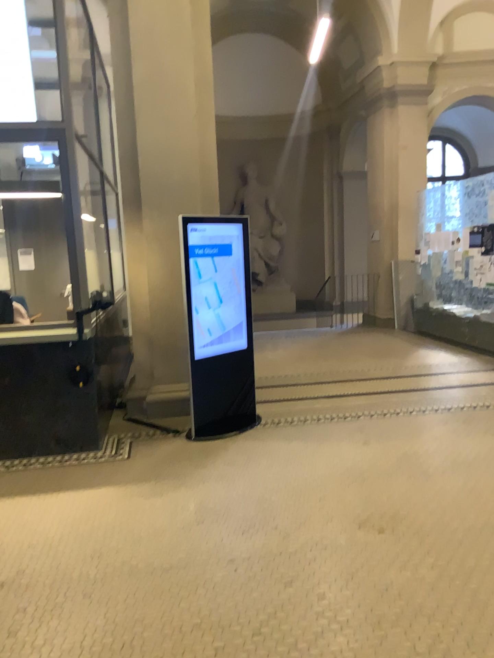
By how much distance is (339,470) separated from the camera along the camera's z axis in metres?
3.71

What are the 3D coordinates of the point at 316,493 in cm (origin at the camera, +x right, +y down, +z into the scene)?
(44, 107, 338)

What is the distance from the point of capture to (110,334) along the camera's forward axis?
4.32 meters

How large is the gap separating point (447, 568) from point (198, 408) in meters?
2.35

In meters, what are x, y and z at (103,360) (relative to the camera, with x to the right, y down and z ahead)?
(-1.14, 0.30, 4.34)

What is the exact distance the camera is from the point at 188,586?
2504mm

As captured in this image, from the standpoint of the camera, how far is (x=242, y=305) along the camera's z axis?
489cm

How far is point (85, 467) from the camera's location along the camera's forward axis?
396 centimetres

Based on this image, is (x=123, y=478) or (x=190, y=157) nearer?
(x=123, y=478)

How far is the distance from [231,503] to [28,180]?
3106 millimetres

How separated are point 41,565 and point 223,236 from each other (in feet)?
9.44

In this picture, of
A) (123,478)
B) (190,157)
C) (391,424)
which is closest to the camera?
(123,478)

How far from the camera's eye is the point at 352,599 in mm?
2373

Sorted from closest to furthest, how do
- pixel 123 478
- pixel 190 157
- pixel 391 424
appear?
pixel 123 478 < pixel 391 424 < pixel 190 157

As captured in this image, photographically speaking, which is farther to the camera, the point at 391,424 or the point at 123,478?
the point at 391,424

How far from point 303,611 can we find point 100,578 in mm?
978

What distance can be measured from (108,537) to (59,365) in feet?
5.45

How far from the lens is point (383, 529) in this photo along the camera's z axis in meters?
2.93

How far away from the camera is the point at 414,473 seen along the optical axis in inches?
143

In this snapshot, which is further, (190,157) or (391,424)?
(190,157)

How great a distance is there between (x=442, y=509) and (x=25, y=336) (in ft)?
10.3

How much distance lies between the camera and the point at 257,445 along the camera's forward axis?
14.0 feet

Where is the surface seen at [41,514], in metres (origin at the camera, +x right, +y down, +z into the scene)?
(-1.23, 1.16, 3.28)
